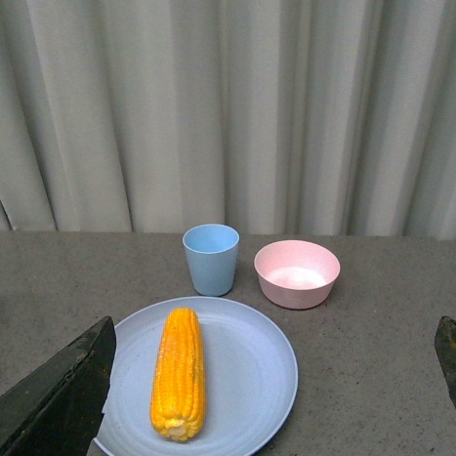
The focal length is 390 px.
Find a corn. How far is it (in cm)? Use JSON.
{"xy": [178, 399], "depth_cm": 34.8}
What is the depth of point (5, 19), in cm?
55.7
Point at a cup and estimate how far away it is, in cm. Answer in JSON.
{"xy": [210, 244], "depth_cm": 56.9}
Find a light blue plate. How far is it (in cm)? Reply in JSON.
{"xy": [251, 370], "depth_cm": 43.2}
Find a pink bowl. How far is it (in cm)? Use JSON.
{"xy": [297, 270], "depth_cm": 59.3}
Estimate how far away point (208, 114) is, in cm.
60.4
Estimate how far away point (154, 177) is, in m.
0.67
